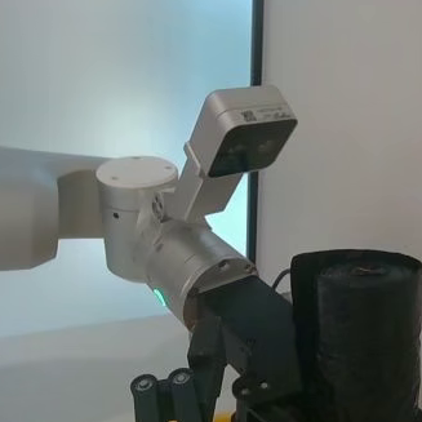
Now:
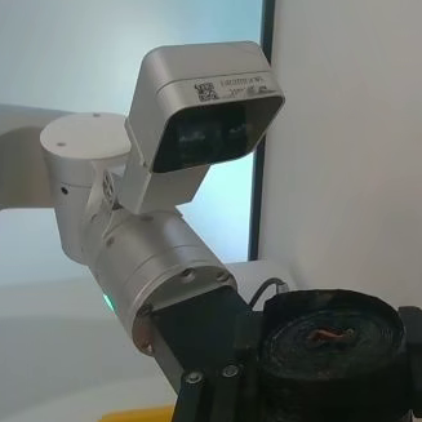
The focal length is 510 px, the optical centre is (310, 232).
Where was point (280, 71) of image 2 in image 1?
hidden
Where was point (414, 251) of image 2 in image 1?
hidden
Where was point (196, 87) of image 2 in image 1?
[242, 113]
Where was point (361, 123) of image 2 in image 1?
[344, 165]
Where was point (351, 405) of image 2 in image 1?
[358, 294]
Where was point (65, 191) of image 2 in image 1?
[116, 216]
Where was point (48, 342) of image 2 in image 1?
[69, 380]
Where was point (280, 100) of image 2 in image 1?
[294, 122]
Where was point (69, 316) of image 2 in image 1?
[86, 357]
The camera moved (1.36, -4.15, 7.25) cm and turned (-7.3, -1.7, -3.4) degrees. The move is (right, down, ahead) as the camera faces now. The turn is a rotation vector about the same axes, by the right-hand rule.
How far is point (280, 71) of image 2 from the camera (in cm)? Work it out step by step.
Match in image 1: hidden, so can't triangulate
Estimated depth ≈ 76.3 cm
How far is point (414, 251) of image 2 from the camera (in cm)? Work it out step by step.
Match in image 1: hidden, so can't triangulate
Estimated depth ≈ 43.4 cm
